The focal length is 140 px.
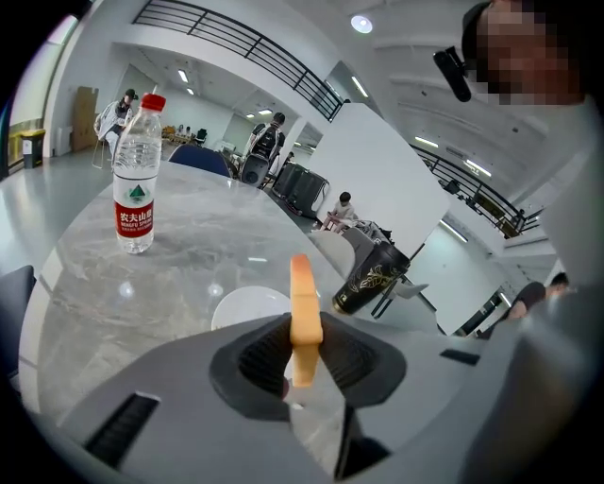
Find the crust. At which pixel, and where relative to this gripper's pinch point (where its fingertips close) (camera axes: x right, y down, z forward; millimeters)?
[304, 307], offset (-7, -2, -5)

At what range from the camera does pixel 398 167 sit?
2296mm

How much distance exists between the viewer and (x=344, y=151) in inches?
123.50

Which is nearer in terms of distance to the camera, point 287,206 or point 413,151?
point 413,151

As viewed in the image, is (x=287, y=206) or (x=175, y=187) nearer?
(x=175, y=187)

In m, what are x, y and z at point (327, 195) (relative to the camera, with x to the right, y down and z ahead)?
(0.617, -1.162, 3.393)

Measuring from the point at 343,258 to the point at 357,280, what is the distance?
342 millimetres

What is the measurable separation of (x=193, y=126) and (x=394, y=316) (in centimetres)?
912.9

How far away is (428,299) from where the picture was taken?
3541 millimetres

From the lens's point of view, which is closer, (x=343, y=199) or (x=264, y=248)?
(x=264, y=248)

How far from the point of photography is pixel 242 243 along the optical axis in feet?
1.08

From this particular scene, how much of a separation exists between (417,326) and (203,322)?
3439 mm

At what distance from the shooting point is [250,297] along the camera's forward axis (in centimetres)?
21.7

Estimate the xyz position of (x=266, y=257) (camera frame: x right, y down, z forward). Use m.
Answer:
(-0.088, 0.037, 0.340)

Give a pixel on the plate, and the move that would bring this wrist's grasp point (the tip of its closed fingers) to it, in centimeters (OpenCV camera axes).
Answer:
(241,307), offset (-10.1, 4.5, 8.3)

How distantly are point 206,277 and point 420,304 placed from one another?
4.86 meters

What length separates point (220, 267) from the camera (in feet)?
0.78

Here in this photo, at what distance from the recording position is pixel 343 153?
3169 mm

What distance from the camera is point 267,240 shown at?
0.40 meters
